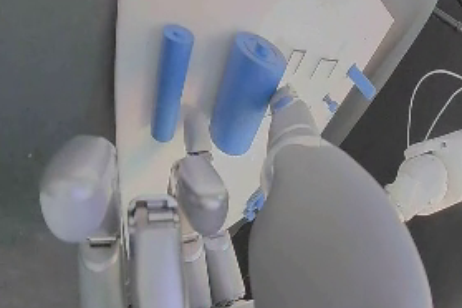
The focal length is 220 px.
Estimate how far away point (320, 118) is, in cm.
33.0
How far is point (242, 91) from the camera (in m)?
0.120
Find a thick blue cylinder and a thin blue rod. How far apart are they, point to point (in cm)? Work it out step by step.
Thick blue cylinder: at (242, 93), depth ≈ 12.0 cm
Thin blue rod: at (171, 78), depth ≈ 9.6 cm
Difference across the image ≈ 3.2 cm
Depth difference = 12.0 - 9.6 = 2.4 cm
Distance = sqrt(difference across the image^2 + depth difference^2) = sqrt(3.2^2 + 2.4^2) = 4.0 cm
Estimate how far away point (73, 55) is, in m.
0.070
